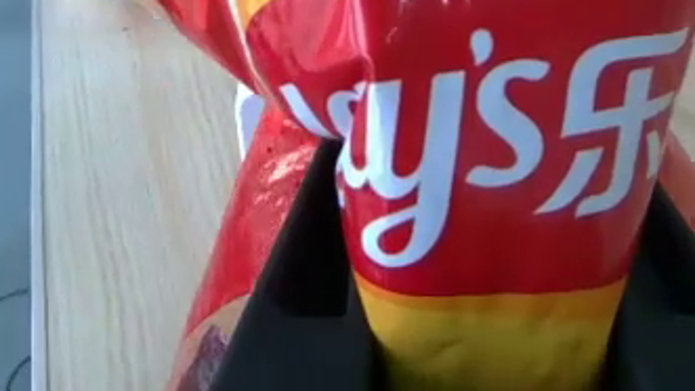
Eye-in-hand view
[request] For this photo, is pixel <116, 221> or pixel <124, 364> closer to the camera?
[reply] pixel <124, 364>
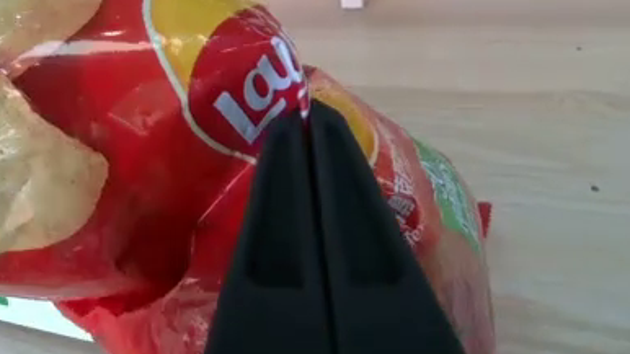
[request] For this photo, is pixel <306, 17> or pixel <609, 335> closer to the camera?
[reply] pixel <609, 335>
